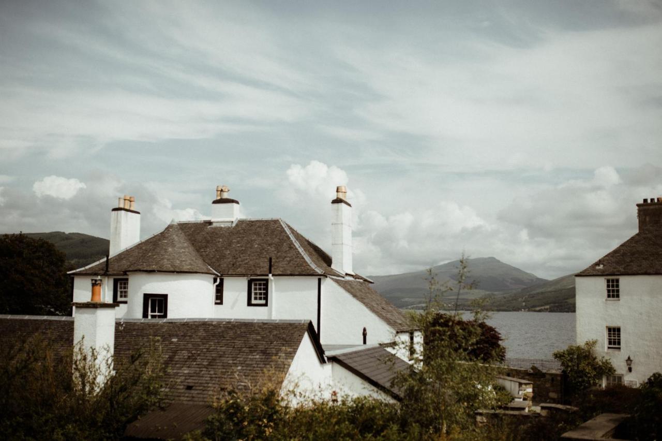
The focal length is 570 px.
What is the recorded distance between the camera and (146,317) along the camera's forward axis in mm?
27594

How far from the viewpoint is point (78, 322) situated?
1572 centimetres

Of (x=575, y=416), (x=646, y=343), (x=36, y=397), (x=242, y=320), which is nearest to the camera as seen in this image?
(x=36, y=397)

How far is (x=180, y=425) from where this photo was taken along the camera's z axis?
14.3m

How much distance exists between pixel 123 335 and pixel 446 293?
12.5 m

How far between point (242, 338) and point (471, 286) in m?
8.38

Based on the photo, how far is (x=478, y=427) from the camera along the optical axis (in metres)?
14.4

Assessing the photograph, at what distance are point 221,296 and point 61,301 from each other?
29.9 meters

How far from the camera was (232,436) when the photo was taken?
12281 millimetres

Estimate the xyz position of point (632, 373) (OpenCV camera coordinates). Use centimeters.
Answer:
(1919, 975, 3625)

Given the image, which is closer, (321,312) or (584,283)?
(321,312)

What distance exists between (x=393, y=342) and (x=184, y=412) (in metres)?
5.98

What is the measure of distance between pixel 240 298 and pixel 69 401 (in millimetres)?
18173

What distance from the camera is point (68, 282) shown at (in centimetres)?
5522

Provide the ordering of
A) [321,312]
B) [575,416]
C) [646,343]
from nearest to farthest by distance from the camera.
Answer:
[575,416], [321,312], [646,343]

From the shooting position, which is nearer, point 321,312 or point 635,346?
point 321,312

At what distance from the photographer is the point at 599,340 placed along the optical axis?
37594mm

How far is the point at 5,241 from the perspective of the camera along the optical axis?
5206cm

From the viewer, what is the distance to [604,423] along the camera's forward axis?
11938 millimetres

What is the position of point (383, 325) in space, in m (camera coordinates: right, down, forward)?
(2.65, 5.28, 28.75)

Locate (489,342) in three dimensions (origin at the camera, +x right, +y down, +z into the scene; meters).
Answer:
(12.40, 9.56, 44.75)

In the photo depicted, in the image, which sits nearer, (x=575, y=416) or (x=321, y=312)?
(x=575, y=416)

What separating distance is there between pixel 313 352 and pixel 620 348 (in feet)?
87.0
